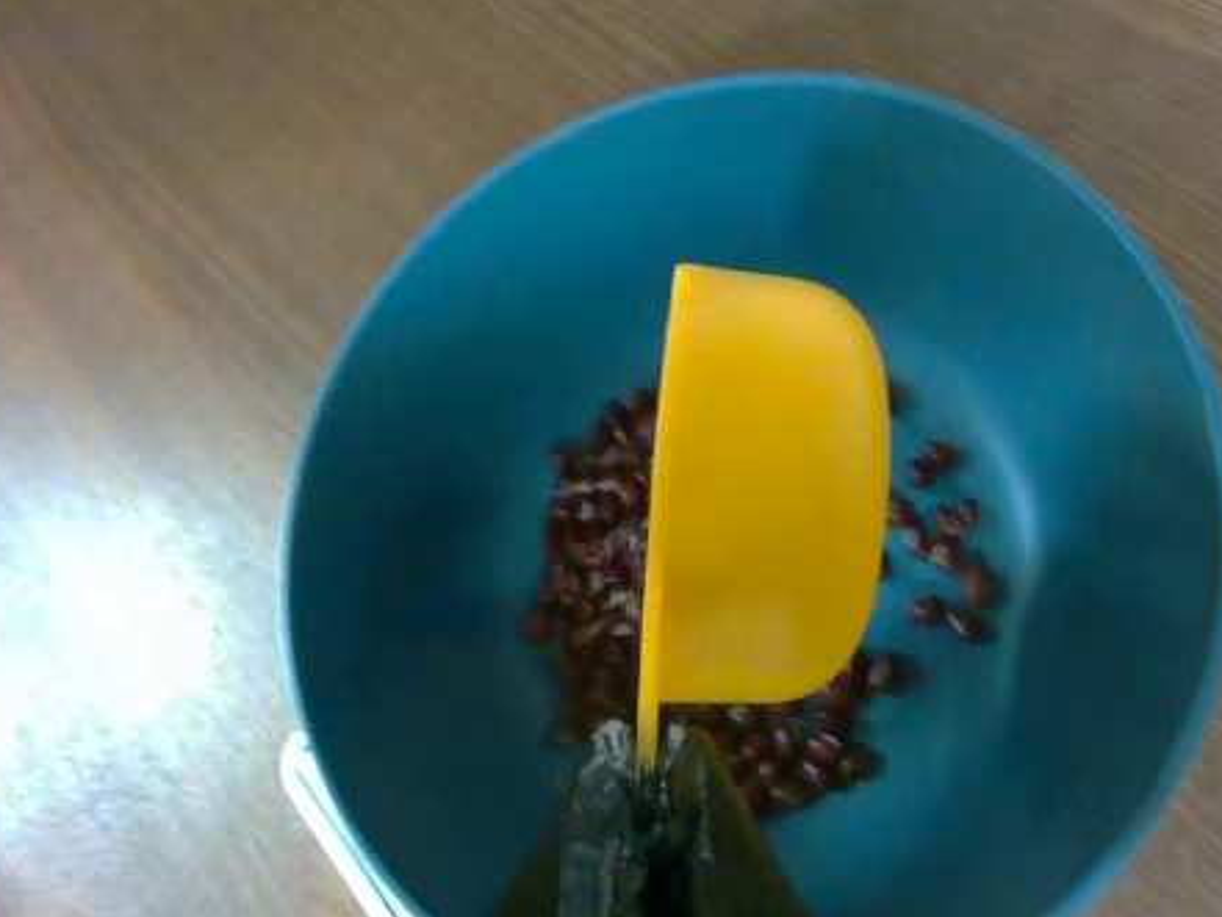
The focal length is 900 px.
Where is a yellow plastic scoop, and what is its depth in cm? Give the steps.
Pixel: (766, 538)
Edges: (652, 511), (881, 531)
Apparent span = sqrt((881 - 652)^2 + (531 - 511)^2) = 230 px
Real span: about 2.7 cm
Distance = focal length * real span / apparent span = 900 * 2.7 / 230 = 10.6 cm
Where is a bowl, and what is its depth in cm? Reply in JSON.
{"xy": [840, 181], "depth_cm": 18.5}
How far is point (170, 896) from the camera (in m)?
0.280
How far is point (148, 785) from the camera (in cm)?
29.6
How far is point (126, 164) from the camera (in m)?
0.400
